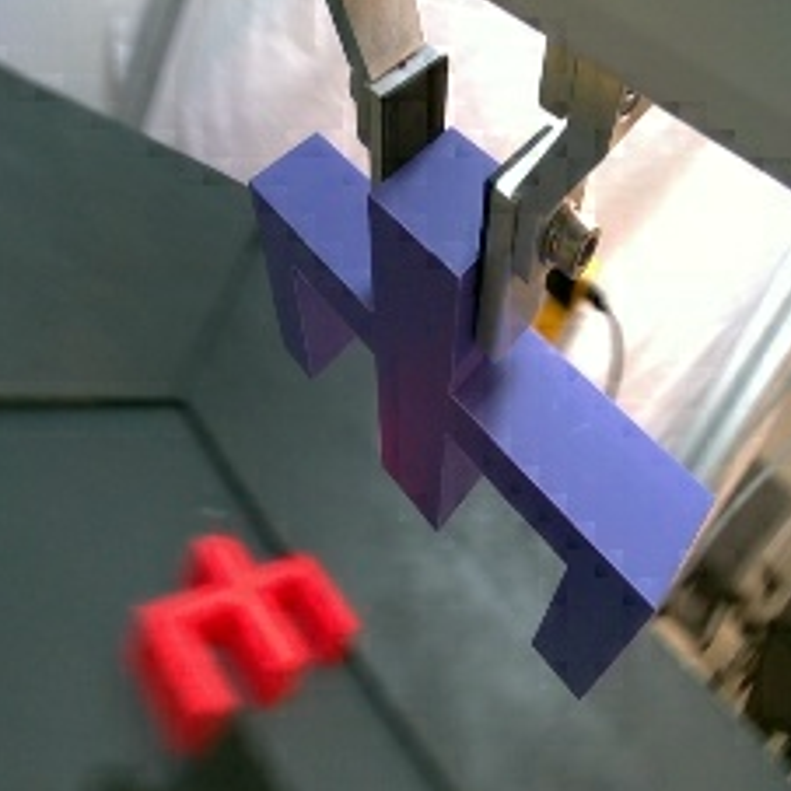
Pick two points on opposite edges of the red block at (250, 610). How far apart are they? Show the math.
Actual size ≈ 15.4 cm
Edge pixels: (141, 684), (316, 567)
Size in the image = sqrt((316 - 141)^2 + (684 - 567)^2) = 211 px
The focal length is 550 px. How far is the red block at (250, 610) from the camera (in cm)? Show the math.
Depth = focal length * actual size / size in the image = 550 * 15.4 / 211 = 40.1 cm
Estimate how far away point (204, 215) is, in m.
0.61
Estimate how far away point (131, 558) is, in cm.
40.7
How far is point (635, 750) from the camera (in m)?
0.43
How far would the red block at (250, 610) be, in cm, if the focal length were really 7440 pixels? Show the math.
Depth = focal length * actual size / size in the image = 7440 * 15.4 / 211 = 543.0 cm
